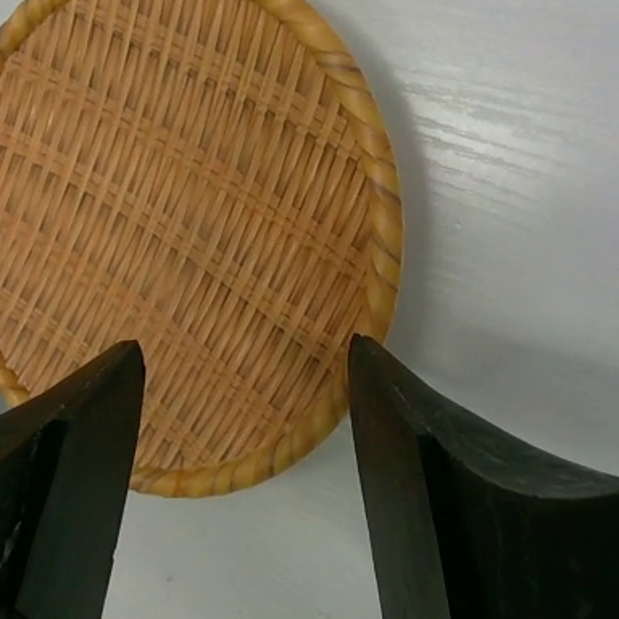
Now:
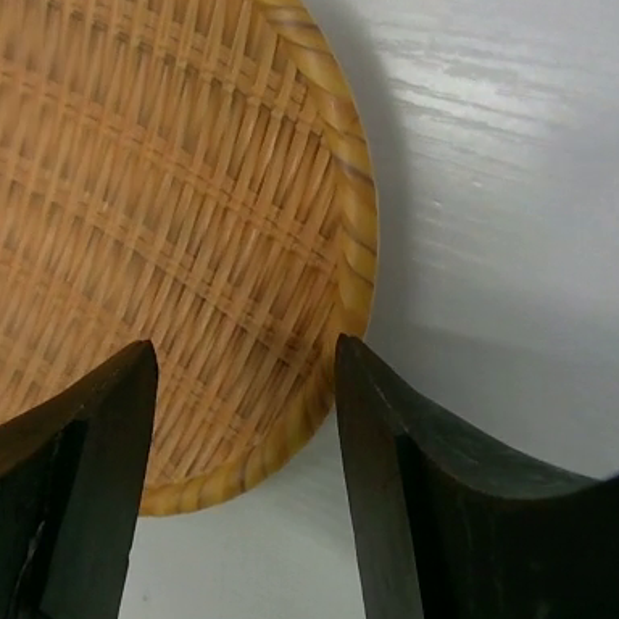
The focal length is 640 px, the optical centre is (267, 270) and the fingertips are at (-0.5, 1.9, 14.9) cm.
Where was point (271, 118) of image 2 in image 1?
[315, 145]
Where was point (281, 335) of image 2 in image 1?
[314, 334]
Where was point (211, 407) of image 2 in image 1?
[248, 398]
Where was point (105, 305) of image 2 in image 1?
[158, 305]
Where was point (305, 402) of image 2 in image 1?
[332, 395]
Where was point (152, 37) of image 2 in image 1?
[217, 74]
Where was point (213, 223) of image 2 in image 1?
[259, 235]
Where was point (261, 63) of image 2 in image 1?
[310, 98]
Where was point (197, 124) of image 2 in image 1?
[251, 149]
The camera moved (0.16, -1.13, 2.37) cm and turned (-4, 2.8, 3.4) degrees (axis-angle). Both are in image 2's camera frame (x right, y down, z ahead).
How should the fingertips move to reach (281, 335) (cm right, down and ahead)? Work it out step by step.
In image 1: (314, 334)
Lens distortion: small
Corrected for the turn = (314, 334) rotated by (4, -2.8, -3.4) degrees = (285, 287)
Shift in y = 287 - 335 = -48 px
Pixels from centre = 287 - 270 = 17 px
Depth = (focal length · move down - pixels from centre · move ahead) / shift = (640 · (-1.13) - 17 · 2.37) / (-48) = (-723.2 - 40.29) / (-48) = -763.49 / (-48) = 15.9 cm
Right of the camera = (x - centre x) · depth / focal length = (281 - 267) · 15.9 / 640 = 0.3 cm
Down from the camera = (y - centre y) · depth / focal length = (335 - 270) · 15.9 / 640 = 1.6 cm
From the fingertips = (right, down, depth) - fingertips = (0.3, 1.6, 15.9) - (-0.5, 1.9, 14.9) = (0.8, -0.3, 1.0) cm
Between the fingers? maybe
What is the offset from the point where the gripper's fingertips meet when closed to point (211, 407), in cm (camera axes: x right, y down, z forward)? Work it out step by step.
In image 1: (248, 398)
Lens distortion: small
Corrected for the turn = (248, 398) rotated by (4, -2.8, -3.4) degrees = (223, 354)
Shift in y = 354 - 407 = -53 px
Pixels from centre = 354 - 270 = 84 px
Depth = (focal length · move down - pixels from centre · move ahead) / shift = (640 · (-1.13) - 84 · 2.37) / (-53) = (-723.2 - 199.08) / (-53) = -922.28 / (-53) = 17.4 cm
Right of the camera = (x - centre x) · depth / focal length = (211 - 267) · 17.4 / 640 = -1.5 cm
Down from the camera = (y - centre y) · depth / focal length = (407 - 270) · 17.4 / 640 = 3.7 cm
From the fingertips = (right, down, depth) - fingertips = (-1.5, 3.7, 17.4) - (-0.5, 1.9, 14.9) = (-1.0, 1.8, 2.5) cm
Between the fingers? no
